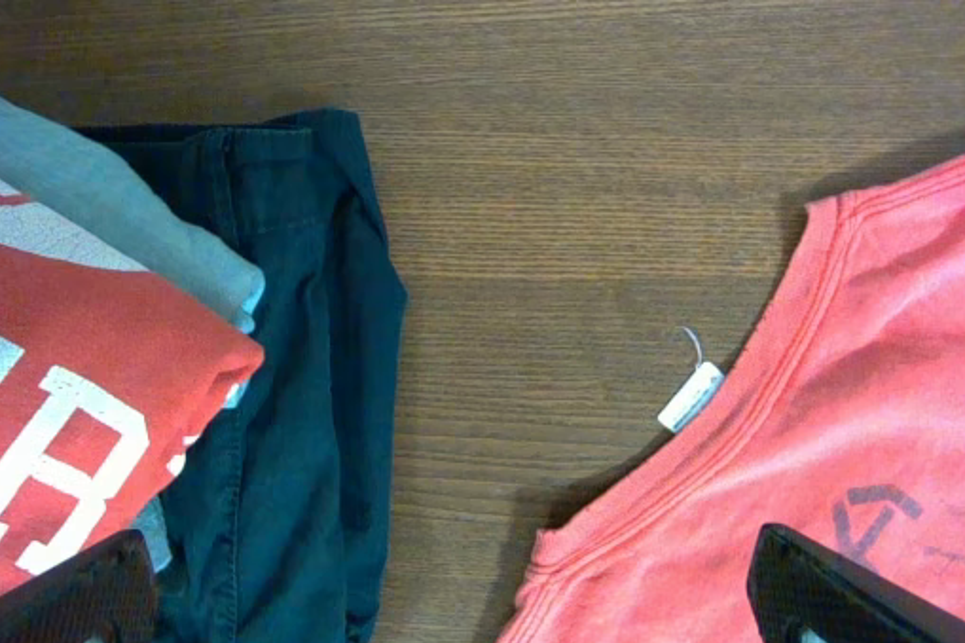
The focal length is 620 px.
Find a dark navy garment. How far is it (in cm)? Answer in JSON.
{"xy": [275, 499], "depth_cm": 22.3}
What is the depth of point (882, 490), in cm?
24.3
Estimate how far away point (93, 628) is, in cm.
7.9
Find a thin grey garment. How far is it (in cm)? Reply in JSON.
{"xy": [40, 158], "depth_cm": 20.1}
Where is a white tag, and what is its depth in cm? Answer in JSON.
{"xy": [702, 385], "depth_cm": 25.4}
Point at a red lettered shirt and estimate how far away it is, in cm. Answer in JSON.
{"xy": [874, 437], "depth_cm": 24.3}
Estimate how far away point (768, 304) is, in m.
0.254
